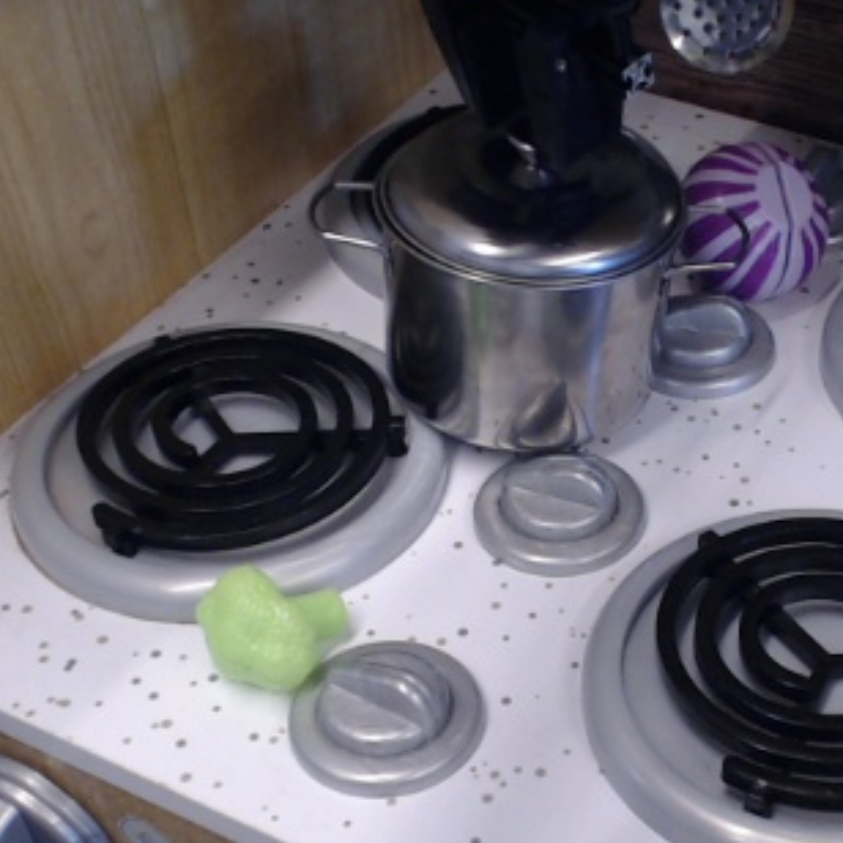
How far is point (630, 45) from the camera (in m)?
0.435
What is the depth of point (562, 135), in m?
0.469
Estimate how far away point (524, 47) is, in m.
0.448
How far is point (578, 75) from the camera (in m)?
0.453
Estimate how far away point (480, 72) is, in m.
0.495
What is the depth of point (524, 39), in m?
0.447
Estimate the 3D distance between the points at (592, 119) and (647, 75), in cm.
4.1
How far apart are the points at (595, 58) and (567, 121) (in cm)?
2.5
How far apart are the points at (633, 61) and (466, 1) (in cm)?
6.8
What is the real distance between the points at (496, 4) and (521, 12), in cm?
1.2
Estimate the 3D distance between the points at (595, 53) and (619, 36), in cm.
1.2
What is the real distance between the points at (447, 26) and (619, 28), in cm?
7.0
